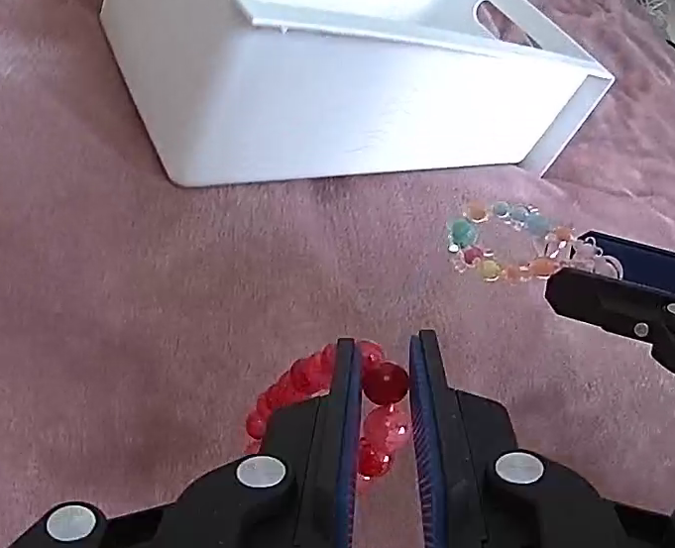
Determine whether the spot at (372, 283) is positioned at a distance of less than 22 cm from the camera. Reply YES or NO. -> NO
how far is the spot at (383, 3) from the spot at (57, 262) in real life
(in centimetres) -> 34.3 cm
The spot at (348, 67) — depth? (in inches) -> 9.9 in
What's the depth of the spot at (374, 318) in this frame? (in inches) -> 11.0 in
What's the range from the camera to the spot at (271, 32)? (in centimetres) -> 21.3 cm
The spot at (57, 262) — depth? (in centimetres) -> 21.3 cm
